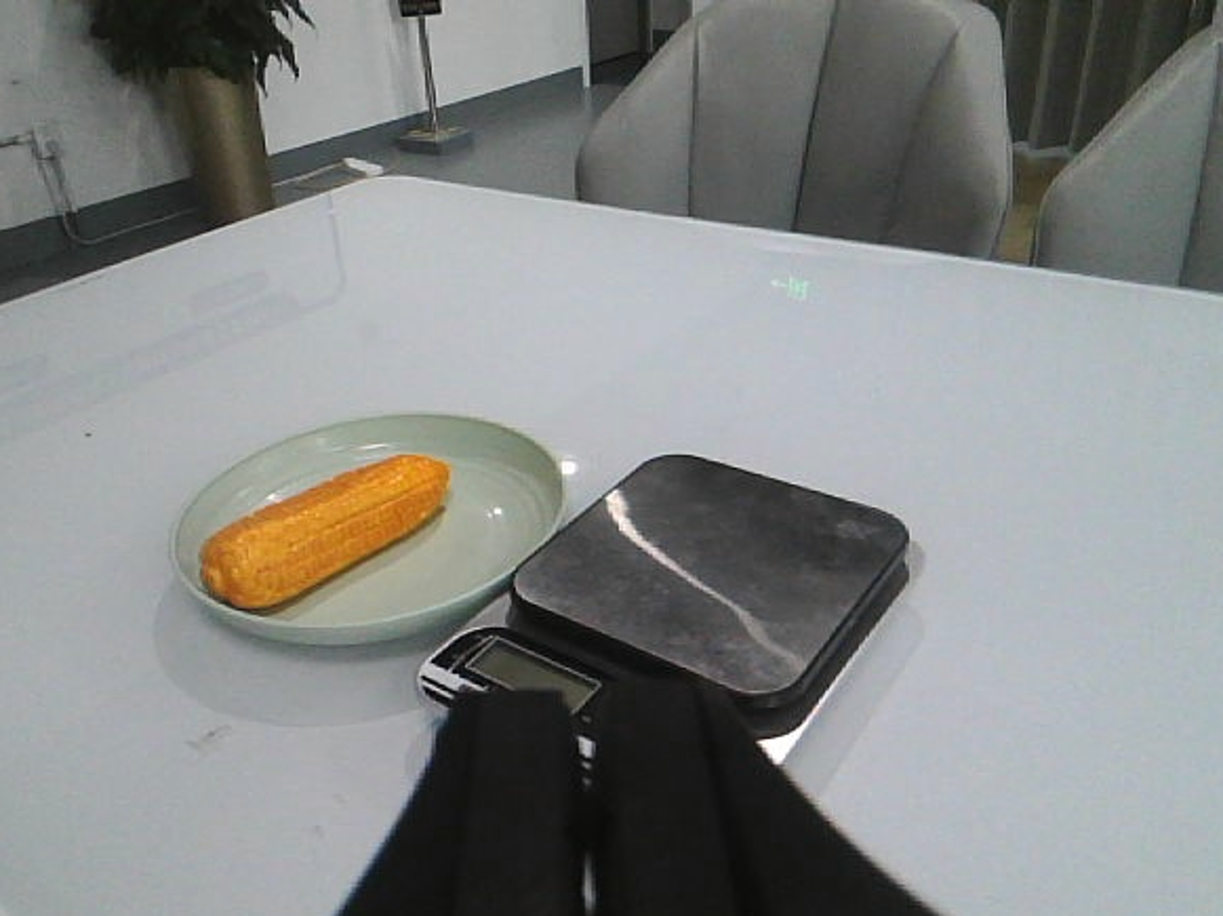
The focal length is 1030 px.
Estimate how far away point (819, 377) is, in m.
0.682
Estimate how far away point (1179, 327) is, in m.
0.715
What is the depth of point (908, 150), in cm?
110.2
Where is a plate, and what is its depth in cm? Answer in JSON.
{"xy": [430, 580], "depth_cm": 50.2}
